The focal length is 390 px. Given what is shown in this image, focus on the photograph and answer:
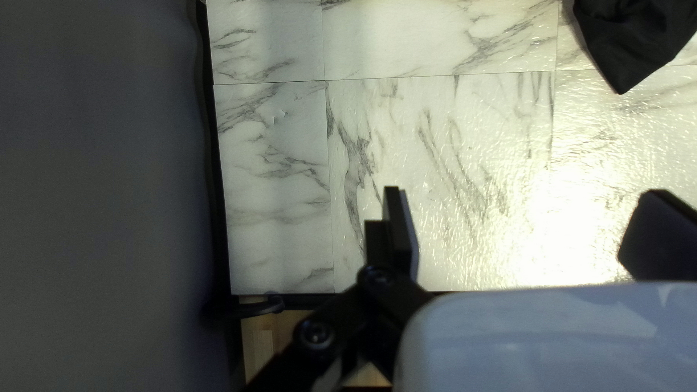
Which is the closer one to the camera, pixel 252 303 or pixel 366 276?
pixel 366 276

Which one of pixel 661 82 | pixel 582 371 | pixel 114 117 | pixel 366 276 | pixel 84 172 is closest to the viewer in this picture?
pixel 582 371

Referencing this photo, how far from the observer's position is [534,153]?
54.8 centimetres

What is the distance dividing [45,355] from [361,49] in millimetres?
467

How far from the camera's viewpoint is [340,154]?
56.0 cm

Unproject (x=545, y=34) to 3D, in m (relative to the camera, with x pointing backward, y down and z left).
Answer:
(-0.520, -0.225, -0.252)

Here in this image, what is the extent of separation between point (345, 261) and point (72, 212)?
34.8 cm

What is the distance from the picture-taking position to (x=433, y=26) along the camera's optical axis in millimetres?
524

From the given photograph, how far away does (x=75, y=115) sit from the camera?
0.34 m

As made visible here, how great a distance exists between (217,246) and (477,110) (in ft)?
1.37

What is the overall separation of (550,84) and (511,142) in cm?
9.0

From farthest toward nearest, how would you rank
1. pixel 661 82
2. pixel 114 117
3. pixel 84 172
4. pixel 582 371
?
pixel 661 82 → pixel 114 117 → pixel 84 172 → pixel 582 371

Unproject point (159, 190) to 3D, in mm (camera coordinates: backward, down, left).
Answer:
(-461, -19, 220)

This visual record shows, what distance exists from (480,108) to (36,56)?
477mm

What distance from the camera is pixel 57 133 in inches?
12.64

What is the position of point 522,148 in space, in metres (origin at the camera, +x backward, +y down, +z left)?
(-0.547, -0.080, -0.234)

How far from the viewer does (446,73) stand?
1.753 feet

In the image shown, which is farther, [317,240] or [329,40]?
[317,240]

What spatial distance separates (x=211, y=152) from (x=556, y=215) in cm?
49.4

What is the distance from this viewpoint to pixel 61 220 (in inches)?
12.71

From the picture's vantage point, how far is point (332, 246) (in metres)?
0.58

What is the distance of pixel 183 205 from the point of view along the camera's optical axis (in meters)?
0.51

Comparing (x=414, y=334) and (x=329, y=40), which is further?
(x=329, y=40)
